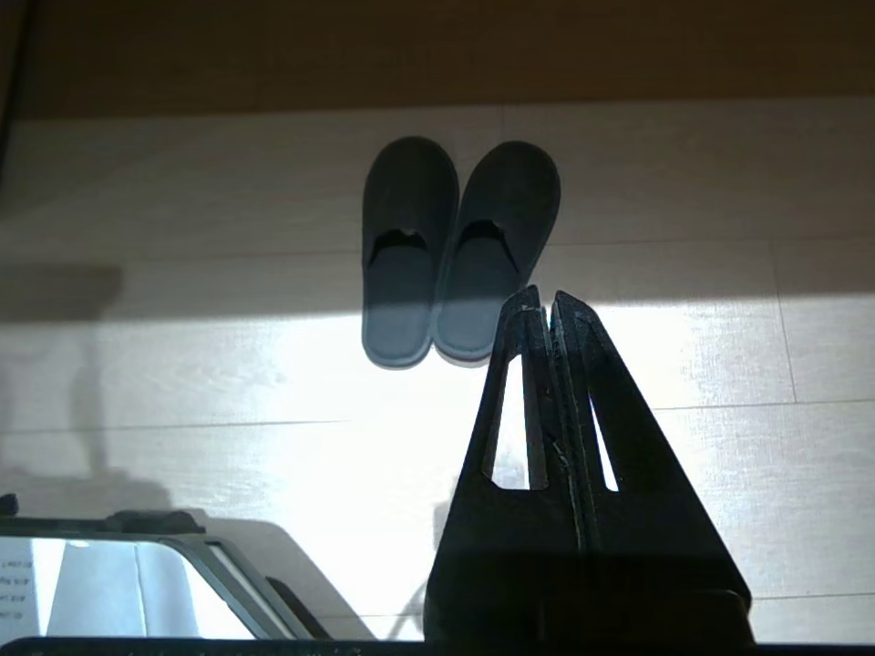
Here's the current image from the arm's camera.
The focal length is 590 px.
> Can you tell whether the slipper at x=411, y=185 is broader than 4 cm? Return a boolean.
true
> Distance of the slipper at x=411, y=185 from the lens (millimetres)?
660
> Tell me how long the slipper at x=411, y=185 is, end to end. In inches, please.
10.6
